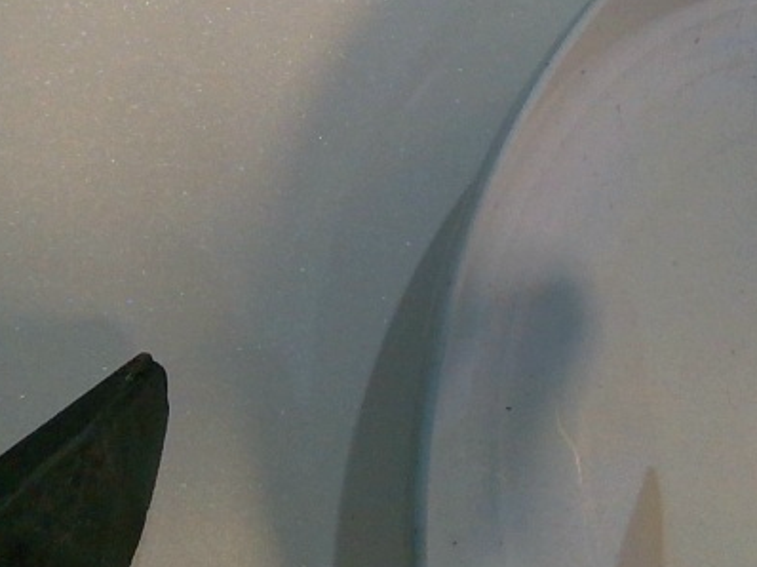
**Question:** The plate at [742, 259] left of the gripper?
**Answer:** No.

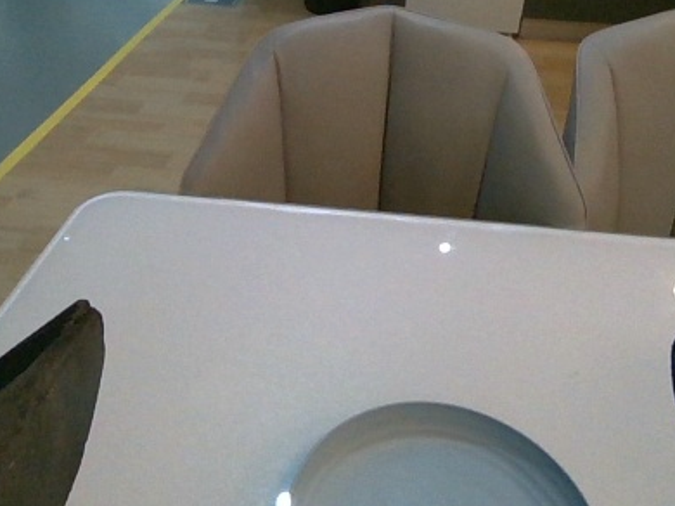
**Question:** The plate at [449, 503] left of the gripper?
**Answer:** No.

